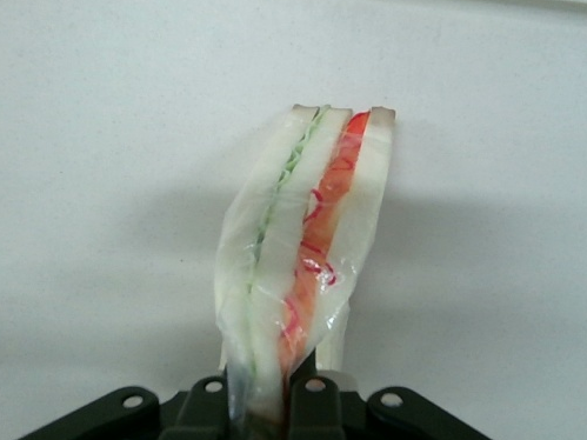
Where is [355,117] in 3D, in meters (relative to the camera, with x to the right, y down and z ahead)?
(0.027, -0.044, 0.192)

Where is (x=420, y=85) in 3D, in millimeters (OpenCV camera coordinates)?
(58, -62, 205)

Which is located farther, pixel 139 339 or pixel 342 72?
pixel 139 339

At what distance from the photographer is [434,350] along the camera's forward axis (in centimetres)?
23.1

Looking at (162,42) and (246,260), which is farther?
(162,42)

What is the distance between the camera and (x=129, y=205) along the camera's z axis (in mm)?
213

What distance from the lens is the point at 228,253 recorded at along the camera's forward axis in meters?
0.140

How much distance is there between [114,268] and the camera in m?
0.219

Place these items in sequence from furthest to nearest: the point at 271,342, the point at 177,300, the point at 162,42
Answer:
the point at 177,300, the point at 162,42, the point at 271,342

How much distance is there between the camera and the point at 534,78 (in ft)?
0.673

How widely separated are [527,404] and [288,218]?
185mm

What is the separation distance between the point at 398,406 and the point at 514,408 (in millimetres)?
171

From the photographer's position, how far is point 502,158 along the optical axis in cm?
21.2

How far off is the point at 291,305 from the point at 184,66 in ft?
0.415

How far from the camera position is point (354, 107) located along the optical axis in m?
0.206

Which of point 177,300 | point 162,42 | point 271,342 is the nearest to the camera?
point 271,342

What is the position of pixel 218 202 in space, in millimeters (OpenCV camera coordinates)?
(-35, -8, 214)

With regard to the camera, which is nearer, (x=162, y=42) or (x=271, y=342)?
(x=271, y=342)

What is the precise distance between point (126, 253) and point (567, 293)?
21.9cm

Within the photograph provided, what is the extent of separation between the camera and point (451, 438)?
0.096 metres

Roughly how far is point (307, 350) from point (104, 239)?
13.2cm

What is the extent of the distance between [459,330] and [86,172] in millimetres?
195

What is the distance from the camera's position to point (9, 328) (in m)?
0.224
